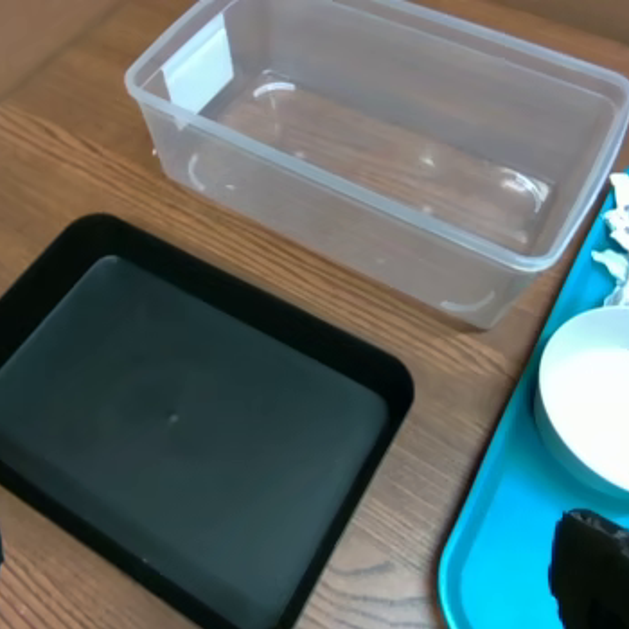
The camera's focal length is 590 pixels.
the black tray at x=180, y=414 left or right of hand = left
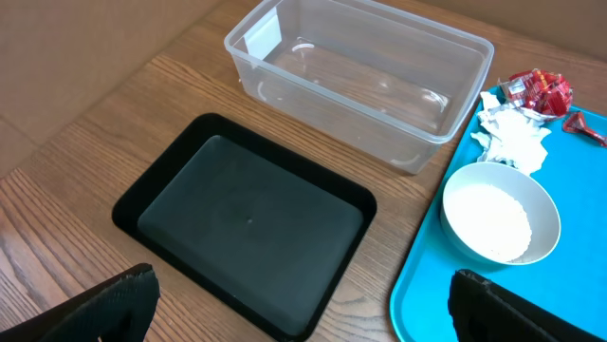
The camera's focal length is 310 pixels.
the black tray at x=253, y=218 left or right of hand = left
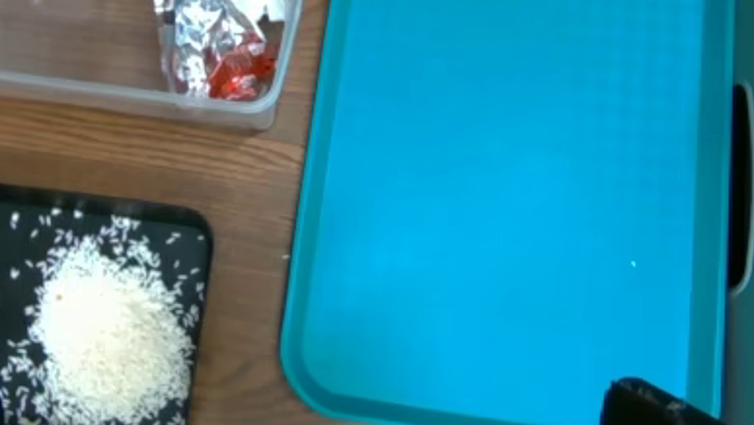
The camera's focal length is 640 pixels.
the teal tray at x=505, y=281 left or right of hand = right
